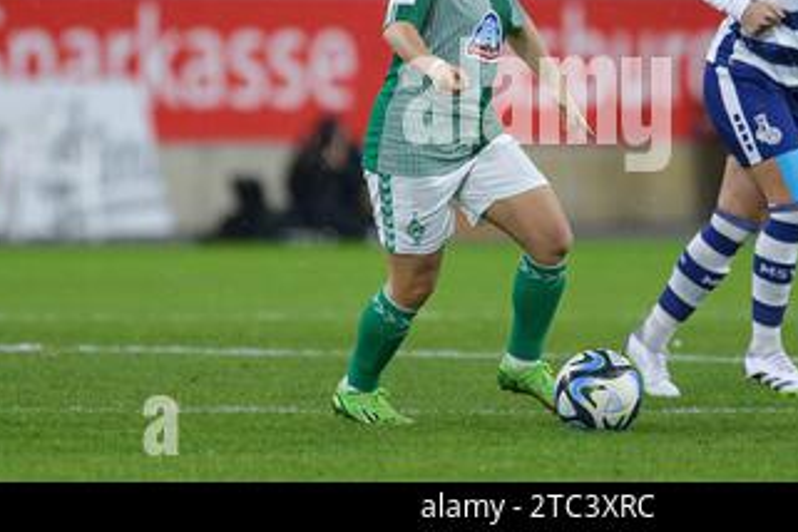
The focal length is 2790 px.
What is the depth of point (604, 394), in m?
9.227
